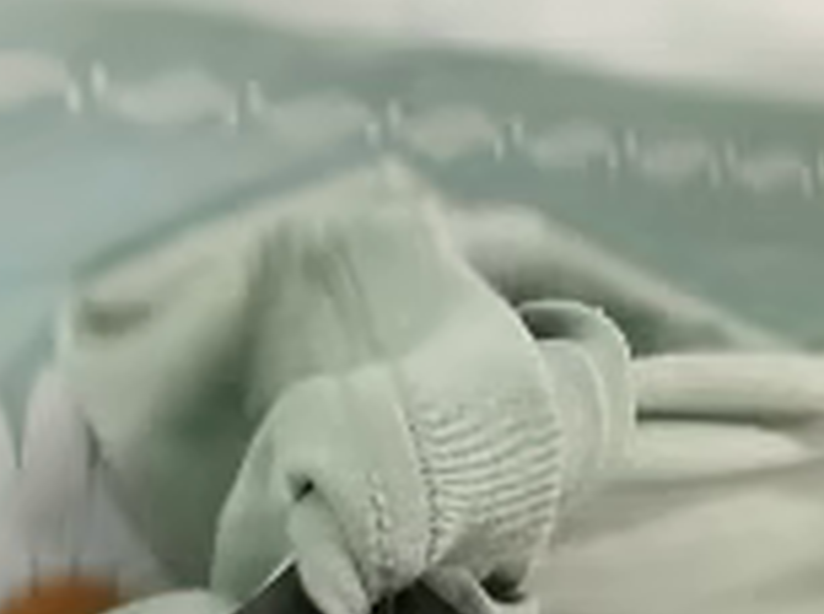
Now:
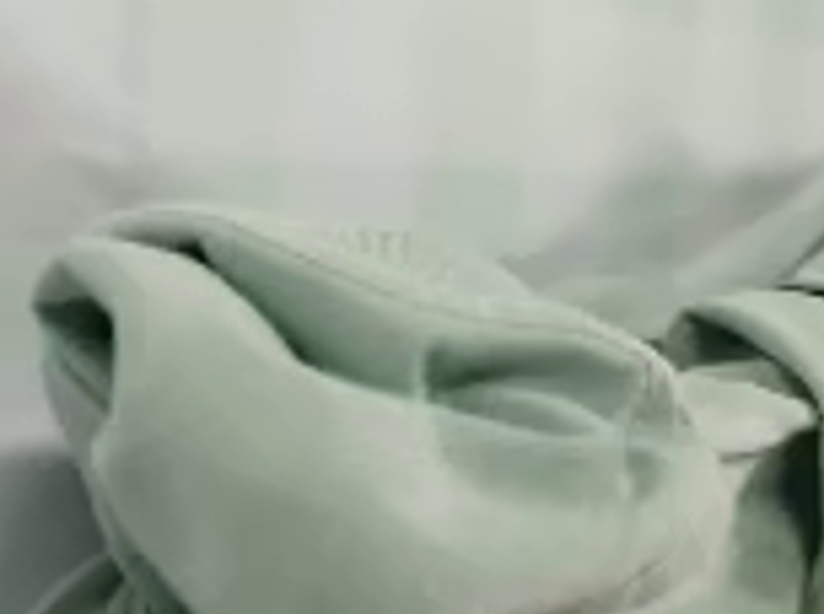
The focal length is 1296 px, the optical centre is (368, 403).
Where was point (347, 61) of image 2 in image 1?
out of view
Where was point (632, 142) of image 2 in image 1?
out of view
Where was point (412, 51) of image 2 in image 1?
out of view
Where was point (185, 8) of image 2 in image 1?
out of view
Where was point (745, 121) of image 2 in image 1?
out of view
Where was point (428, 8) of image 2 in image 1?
out of view
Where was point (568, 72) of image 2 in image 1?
out of view
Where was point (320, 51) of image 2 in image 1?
out of view
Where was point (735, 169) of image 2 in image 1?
out of view
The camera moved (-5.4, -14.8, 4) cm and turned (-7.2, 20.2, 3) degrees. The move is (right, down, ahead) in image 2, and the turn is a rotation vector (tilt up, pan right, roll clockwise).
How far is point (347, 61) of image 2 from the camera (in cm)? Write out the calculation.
Same point in image 1: out of view, so can't triangulate
Estimated depth ≈ 24.7 cm
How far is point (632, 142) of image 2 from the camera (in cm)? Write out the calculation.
Same point in image 1: out of view, so can't triangulate
Estimated depth ≈ 33.4 cm
